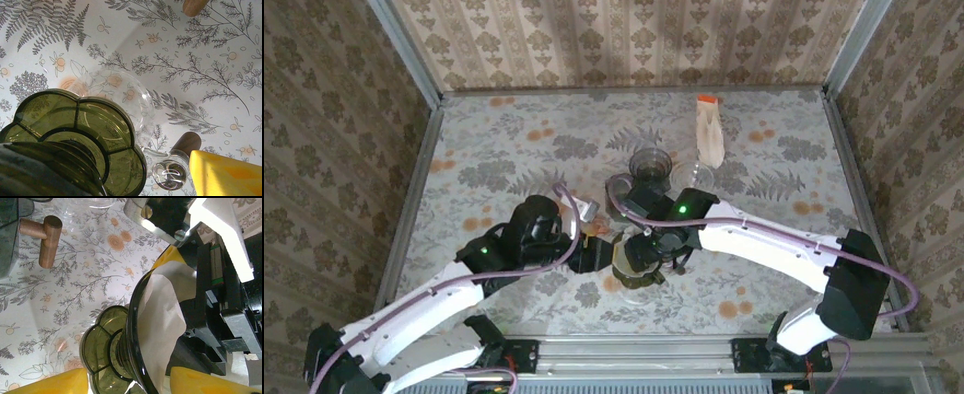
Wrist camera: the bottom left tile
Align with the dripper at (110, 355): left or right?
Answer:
left
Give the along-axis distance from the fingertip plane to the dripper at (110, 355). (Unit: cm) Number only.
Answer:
5.7
